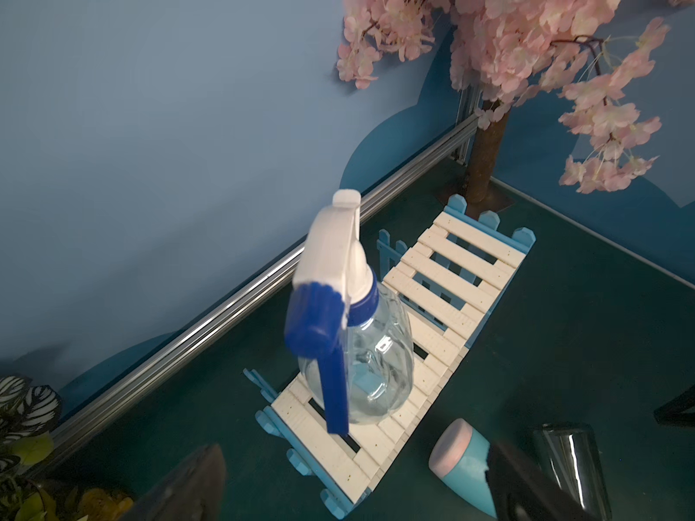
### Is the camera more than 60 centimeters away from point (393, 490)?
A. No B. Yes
A. No

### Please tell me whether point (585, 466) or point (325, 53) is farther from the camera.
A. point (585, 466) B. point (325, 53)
B. point (325, 53)

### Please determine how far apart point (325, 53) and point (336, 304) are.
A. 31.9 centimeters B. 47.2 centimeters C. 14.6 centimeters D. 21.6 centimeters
B. 47.2 centimeters

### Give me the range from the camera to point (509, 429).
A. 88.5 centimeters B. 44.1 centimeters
B. 44.1 centimeters

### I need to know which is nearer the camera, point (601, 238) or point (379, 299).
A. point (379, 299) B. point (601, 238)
A. point (379, 299)

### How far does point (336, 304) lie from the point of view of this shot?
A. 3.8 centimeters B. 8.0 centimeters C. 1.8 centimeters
B. 8.0 centimeters

